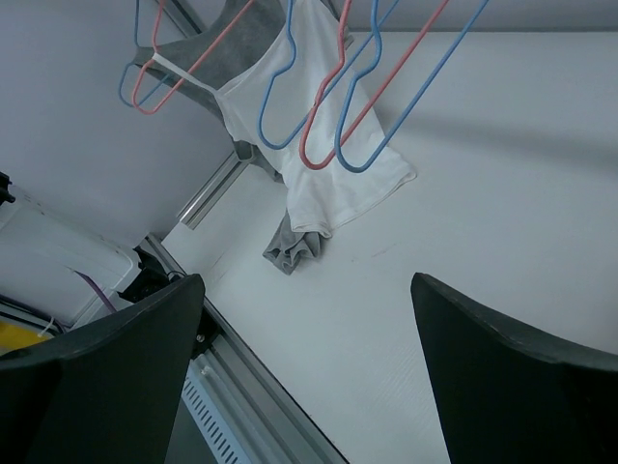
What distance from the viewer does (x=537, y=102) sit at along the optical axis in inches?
21.89

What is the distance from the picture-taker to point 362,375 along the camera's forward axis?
47.1 centimetres

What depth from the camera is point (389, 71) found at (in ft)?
2.522

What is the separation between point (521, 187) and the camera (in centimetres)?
49.7

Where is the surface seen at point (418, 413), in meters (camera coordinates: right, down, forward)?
(0.121, 0.196, 0.416)

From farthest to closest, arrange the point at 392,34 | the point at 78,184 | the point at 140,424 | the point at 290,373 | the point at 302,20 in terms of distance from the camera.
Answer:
the point at 392,34
the point at 78,184
the point at 302,20
the point at 290,373
the point at 140,424

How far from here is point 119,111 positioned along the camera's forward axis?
75.4cm

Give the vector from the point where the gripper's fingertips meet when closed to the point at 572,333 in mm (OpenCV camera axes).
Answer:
(271, 82, 235)

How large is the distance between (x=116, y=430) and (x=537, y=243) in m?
0.485

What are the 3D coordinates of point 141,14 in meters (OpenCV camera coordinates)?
(-0.321, -0.421, 0.709)

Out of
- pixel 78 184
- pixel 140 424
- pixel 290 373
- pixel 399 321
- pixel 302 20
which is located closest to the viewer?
pixel 140 424

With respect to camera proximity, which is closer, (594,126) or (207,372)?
(594,126)

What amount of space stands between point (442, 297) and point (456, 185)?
1.563 ft

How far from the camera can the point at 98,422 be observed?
0.077 m

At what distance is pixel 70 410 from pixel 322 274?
1.716 feet

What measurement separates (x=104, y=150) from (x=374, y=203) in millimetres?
562

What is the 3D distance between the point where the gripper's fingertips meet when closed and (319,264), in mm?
452

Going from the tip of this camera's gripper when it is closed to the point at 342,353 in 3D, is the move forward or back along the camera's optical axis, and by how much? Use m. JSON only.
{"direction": "forward", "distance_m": 0.351}

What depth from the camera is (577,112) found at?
51.4cm

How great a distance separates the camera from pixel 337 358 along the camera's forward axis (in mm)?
500

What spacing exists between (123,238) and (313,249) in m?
0.519

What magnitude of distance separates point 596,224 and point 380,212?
0.275 m

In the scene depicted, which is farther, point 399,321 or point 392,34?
point 392,34

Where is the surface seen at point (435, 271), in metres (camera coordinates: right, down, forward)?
(0.166, 0.045, 0.496)

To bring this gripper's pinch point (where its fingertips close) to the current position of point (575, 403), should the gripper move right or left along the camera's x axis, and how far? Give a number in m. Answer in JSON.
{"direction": "right", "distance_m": 0.043}

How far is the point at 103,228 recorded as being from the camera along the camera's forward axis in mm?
833
